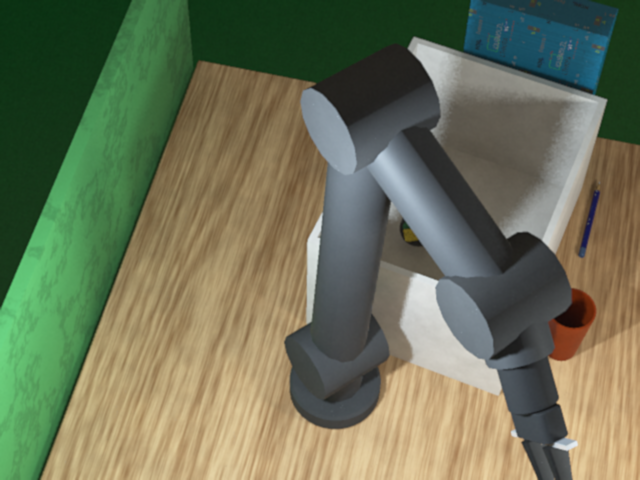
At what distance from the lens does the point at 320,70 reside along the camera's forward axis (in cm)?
351.4

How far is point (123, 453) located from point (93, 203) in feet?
1.151

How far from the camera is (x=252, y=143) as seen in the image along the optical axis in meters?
2.283

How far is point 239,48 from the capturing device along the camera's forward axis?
11.646ft

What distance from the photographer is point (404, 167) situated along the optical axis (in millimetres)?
1443

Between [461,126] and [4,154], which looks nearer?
[461,126]

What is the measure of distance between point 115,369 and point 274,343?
0.233m

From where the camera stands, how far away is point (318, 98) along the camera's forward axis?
1.426 metres

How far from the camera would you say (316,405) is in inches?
78.09

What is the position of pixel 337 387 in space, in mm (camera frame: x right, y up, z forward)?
(23, -198, 1904)

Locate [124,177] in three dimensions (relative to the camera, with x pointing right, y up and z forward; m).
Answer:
(-0.292, 0.093, 2.122)

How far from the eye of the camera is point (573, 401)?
2.033 m

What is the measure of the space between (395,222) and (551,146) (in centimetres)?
26.6

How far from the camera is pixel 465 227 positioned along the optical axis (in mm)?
1461

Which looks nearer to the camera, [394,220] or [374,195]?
[374,195]

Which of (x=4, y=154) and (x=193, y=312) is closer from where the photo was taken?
(x=193, y=312)

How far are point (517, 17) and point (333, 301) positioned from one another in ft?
1.787
